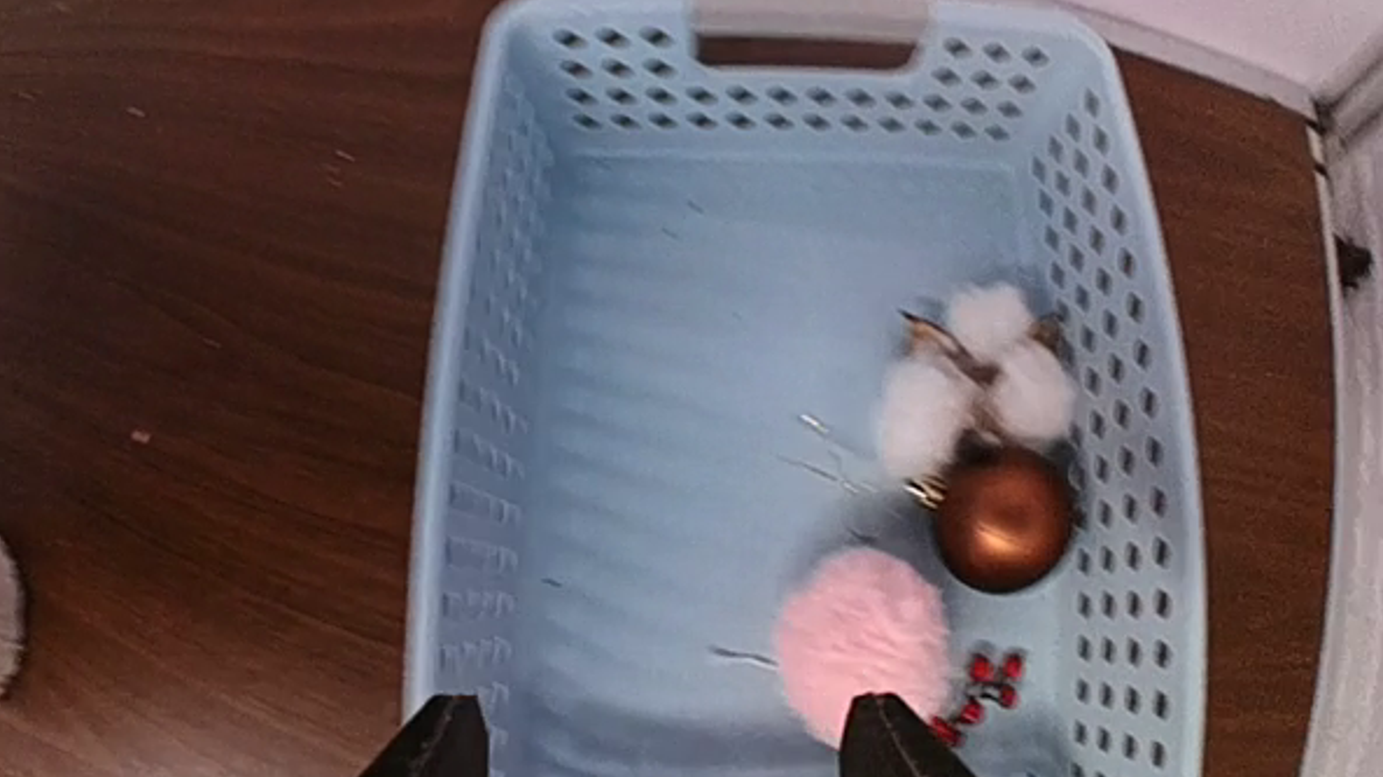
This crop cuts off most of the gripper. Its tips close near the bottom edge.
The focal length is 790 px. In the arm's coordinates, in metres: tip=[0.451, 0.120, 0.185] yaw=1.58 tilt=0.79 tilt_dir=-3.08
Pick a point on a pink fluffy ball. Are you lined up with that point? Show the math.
Pink fluffy ball: at (864, 631)
Spot straight below the gripper: (692, 663)
Offset right in the image ≈ 0.051 m
Offset up in the image ≈ 0.010 m
Image right, in the arm's axes = (cos(yaw), sin(yaw)) = (cos(1.58), sin(1.58)) = (-0.009, 1.000)
Image up, in the arm's axes = (-sin(yaw), cos(yaw)) = (-1.000, -0.009)
Move = offset right × image right + offset up × image up = 0.051 × (-0.009, 1.000) + 0.010 × (-1.000, -0.009) = (-0.010, 0.051) m
Target = tip + move = (0.451, 0.120) + (-0.010, 0.051) = (0.441, 0.171) m
Distance to move = √((-0.010)² + 0.051²) = 0.052 m
Lined up (within 0.02 m)? 0.052 ≥ 0.02, so no
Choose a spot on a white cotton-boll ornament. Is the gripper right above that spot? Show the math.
White cotton-boll ornament: at (1036, 390)
Spot straight below the gripper: (692, 663)
Offset right in the image ≈ 0.116 m
Offset up in the image ≈ 0.081 m
Image right, in the arm's axes = (cos(yaw), sin(yaw)) = (cos(1.58), sin(1.58)) = (-0.009, 1.000)
Image up, in the arm's axes = (-sin(yaw), cos(yaw)) = (-1.000, -0.009)
Move = offset right × image right + offset up × image up = 0.116 × (-0.009, 1.000) + 0.081 × (-1.000, -0.009) = (-0.082, 0.115) m
Target = tip + move = (0.451, 0.120) + (-0.082, 0.115) = (0.369, 0.235) m
Distance to move = √((-0.082)² + 0.115²) = 0.141 m
Lined up (within 0.02 m)? 0.141 ≥ 0.02, so no
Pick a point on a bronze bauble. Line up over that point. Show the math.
Bronze bauble: at (1004, 519)
Spot straight below the gripper: (692, 663)
Offset right in the image ≈ 0.097 m
Offset up in the image ≈ 0.040 m
Image right, in the arm's axes = (cos(yaw), sin(yaw)) = (cos(1.58), sin(1.58)) = (-0.009, 1.000)
Image up, in the arm's axes = (-sin(yaw), cos(yaw)) = (-1.000, -0.009)
Move = offset right × image right + offset up × image up = 0.097 × (-0.009, 1.000) + 0.040 × (-1.000, -0.009) = (-0.041, 0.097) m
Target = tip + move = (0.451, 0.120) + (-0.041, 0.097) = (0.410, 0.217) m
Distance to move = √((-0.041)² + 0.097²) = 0.105 m
Lined up before the move (within 0.02 m)? 0.105 ≥ 0.02, so no
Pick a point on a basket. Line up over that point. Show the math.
Basket: at (693, 246)
Spot straight below the gripper: (692, 663)
Offset right in the image ≈ 0.004 m
Offset up in the image ≈ 0.153 m
Image right, in the arm's axes = (cos(yaw), sin(yaw)) = (cos(1.58), sin(1.58)) = (-0.009, 1.000)
Image up, in the arm's axes = (-sin(yaw), cos(yaw)) = (-1.000, -0.009)
Move = offset right × image right + offset up × image up = 0.004 × (-0.009, 1.000) + 0.153 × (-1.000, -0.009) = (-0.153, 0.003) m
Target = tip + move = (0.451, 0.120) + (-0.153, 0.003) = (0.298, 0.123) m
Distance to move = √((-0.153)² + 0.003²) = 0.153 m
Lined up before the move (within 0.02 m)? 0.153 ≥ 0.02, so no
